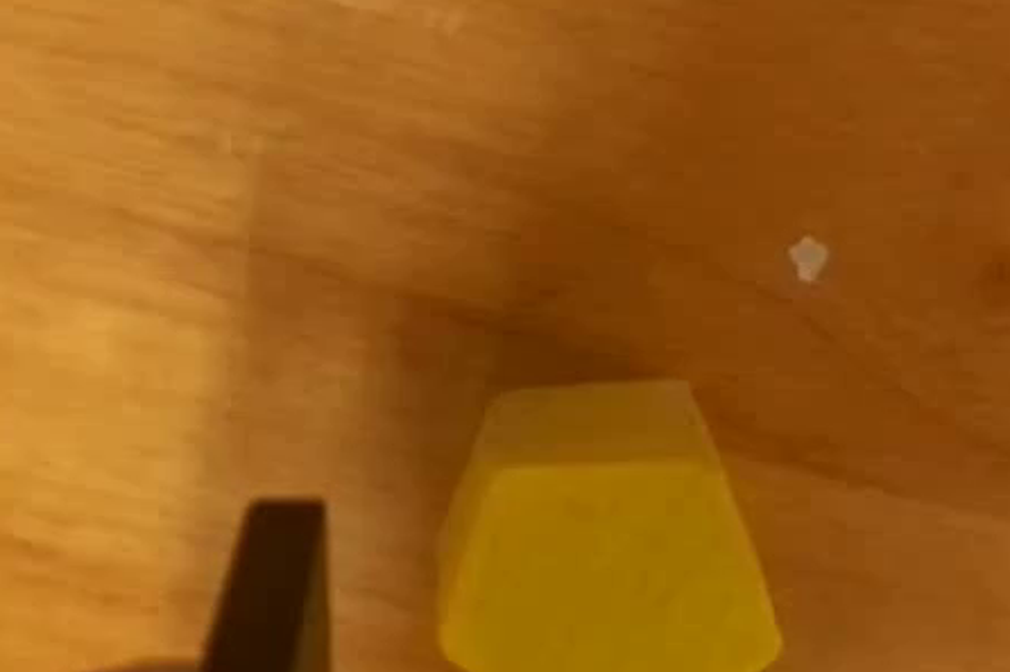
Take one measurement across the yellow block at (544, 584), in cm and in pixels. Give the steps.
Real size ≈ 3.6 cm
Endpoints: (436, 626), (739, 511)
Apparent size = sqrt((739 - 436)^2 + (626 - 511)^2) = 324 px
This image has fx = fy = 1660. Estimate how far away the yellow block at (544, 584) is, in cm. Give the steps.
Distance = focal length * real size / apparent size = 1660 * 3.6 / 324 = 18.4 cm
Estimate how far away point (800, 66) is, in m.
0.21
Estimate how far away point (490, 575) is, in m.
0.18
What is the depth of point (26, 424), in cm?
22.2
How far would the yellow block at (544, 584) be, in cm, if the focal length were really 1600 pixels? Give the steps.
Distance = focal length * real size / apparent size = 1600 * 3.6 / 324 = 17.8 cm
